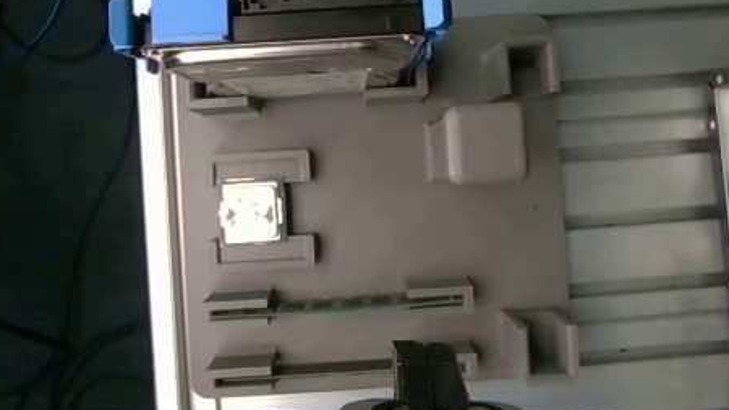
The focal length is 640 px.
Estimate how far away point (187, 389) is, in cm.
36.8
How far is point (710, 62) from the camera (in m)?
0.378
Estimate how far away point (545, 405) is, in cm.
36.6
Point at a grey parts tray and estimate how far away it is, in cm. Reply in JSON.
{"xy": [355, 224], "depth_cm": 36.3}
